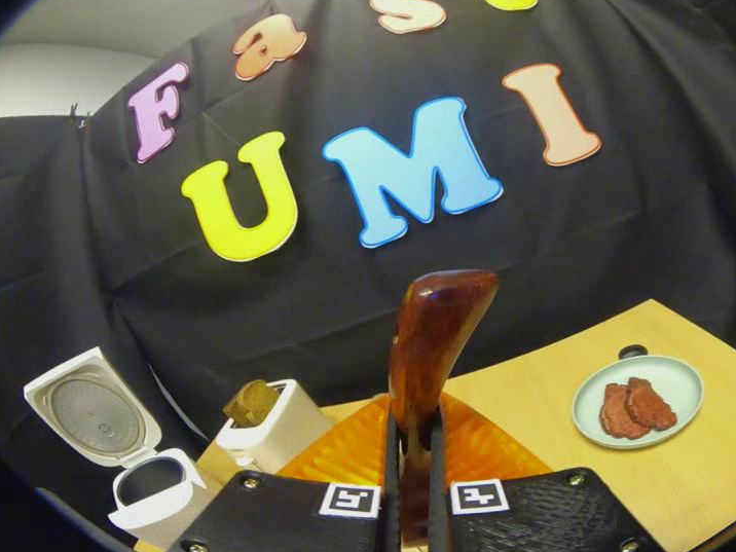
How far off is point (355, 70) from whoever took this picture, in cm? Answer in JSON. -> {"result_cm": 66.0}
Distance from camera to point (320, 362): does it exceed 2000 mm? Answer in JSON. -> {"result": false}
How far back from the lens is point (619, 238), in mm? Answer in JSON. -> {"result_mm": 612}
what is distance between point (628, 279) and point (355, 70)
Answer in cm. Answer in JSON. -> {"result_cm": 89.7}
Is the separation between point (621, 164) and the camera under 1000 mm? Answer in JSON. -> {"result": true}
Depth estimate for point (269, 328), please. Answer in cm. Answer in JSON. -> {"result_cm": 84.2}
